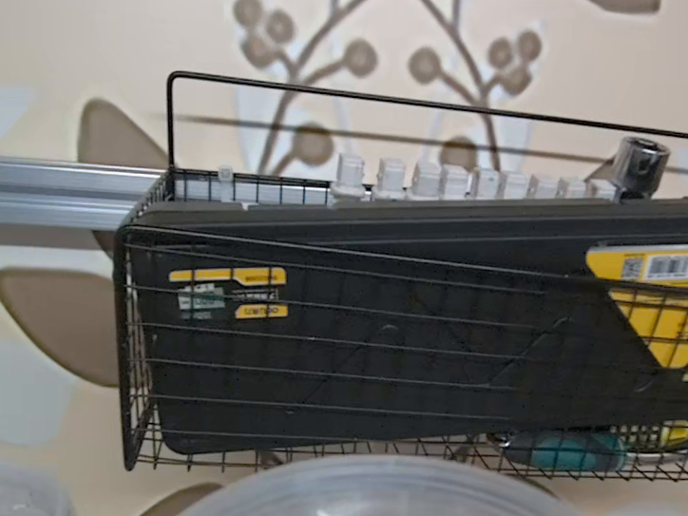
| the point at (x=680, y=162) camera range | 17 inches |
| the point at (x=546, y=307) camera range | 10 inches |
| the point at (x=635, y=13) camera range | 16 inches |
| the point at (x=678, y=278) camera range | 10 inches |
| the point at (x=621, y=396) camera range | 10 inches |
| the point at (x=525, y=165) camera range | 17 inches |
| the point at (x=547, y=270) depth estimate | 9 inches |
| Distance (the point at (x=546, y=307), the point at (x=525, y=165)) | 8 inches |
